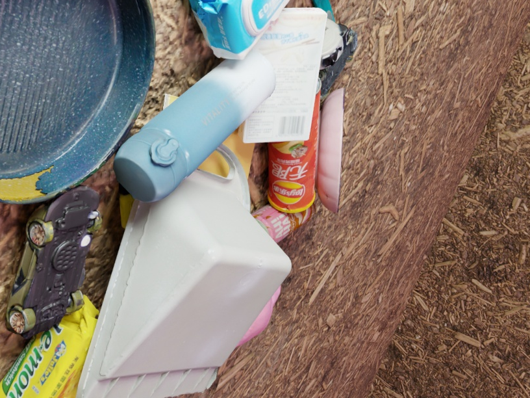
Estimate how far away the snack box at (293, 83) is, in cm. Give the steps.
Edge pixels: (295, 7), (273, 142)
Actual span across the view ≈ 15.7 cm
Span in the image = √((295 - 273)² + (142 - 7)²) = 137 px
Focal length ≈ 600 px
Depth = focal length · actual span / span in the image = 600 · 15.7 / 137 = 68.8 cm
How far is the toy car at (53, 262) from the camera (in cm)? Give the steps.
Edge pixels: (72, 188), (38, 333)
Actual span across the view ≈ 13.4 cm
Span in the image = √((72 - 38)² + (333 - 188)²) = 149 px
Depth = focal length · actual span / span in the image = 600 · 13.4 / 149 = 54.0 cm
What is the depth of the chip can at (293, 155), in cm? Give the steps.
Edge pixels: (319, 80), (311, 205)
Actual span across the view ≈ 17.4 cm
Span in the image = √((319 - 311)² + (205 - 80)²) = 125 px
Depth = focal length · actual span / span in the image = 600 · 17.4 / 125 = 83.5 cm
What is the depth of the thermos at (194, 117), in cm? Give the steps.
Edge pixels: (126, 190), (264, 56)
Actual span across the view ≈ 18.8 cm
Span in the image = √((264 - 126)² + (190 - 56)²) = 192 px
Depth = focal length · actual span / span in the image = 600 · 18.8 / 192 = 58.8 cm
